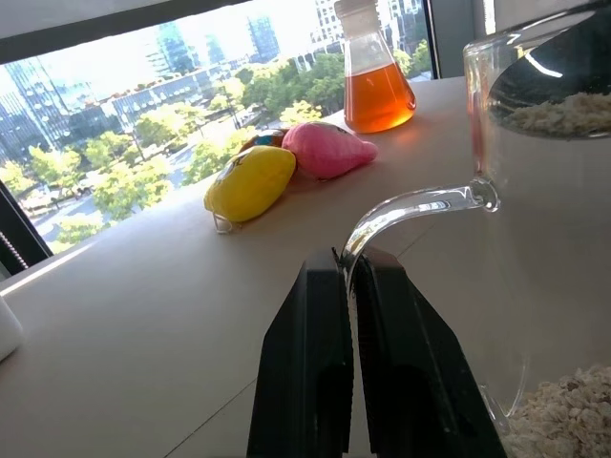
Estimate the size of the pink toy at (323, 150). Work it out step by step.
Physical size: about 8.1 cm
Opposite edges: (287, 133), (356, 166)
Apparent size = sqrt((356 - 287)^2 + (166 - 133)^2) = 76 px
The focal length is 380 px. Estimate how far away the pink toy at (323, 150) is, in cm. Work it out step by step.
Depth = focal length * physical size / apparent size = 380 * 8.1 / 76 = 40.5 cm
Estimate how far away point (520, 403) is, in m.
0.124
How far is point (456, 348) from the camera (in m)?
0.065
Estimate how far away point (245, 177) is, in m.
0.355
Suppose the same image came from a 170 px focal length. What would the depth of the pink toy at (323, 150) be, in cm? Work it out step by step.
Depth = focal length * physical size / apparent size = 170 * 8.1 / 76 = 18.1 cm
